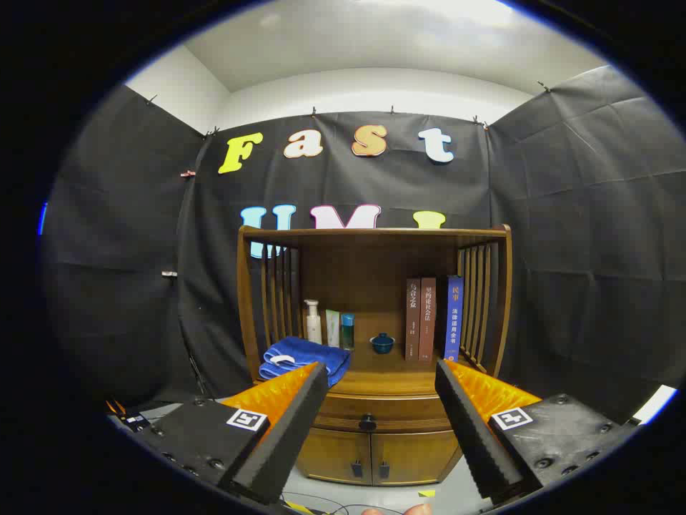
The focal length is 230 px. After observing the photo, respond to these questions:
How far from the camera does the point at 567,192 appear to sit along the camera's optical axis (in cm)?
57.6

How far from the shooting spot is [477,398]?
0.247 feet

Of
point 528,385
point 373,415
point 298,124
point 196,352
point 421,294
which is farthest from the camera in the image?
point 298,124

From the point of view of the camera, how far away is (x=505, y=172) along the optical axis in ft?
3.183

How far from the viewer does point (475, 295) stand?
0.537 meters

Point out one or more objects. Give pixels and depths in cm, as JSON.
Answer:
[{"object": "slatted hutch", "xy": [376, 235], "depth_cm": 45.1}, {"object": "small dark knob", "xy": [367, 422], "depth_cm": 35.9}, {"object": "countertop", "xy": [386, 376], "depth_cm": 48.1}, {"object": "small blue lidded pot", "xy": [381, 343], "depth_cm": 61.8}, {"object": "folded blue towel", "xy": [303, 355], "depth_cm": 50.1}]

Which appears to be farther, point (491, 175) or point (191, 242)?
point (191, 242)

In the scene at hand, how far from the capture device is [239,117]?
51.44 inches

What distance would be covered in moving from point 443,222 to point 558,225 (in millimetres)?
577

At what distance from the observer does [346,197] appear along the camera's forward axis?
1.157m

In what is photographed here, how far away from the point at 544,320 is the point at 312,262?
0.959 metres

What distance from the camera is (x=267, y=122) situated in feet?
4.143

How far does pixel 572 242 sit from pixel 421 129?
3.654 feet

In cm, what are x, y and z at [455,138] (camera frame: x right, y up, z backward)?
(64.9, 86.1, -114.4)

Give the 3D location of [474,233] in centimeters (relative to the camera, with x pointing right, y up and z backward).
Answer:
(24.3, 5.5, -38.7)

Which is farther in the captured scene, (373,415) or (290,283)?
(290,283)

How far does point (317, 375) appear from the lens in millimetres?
122

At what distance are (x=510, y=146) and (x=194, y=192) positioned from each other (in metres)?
1.914
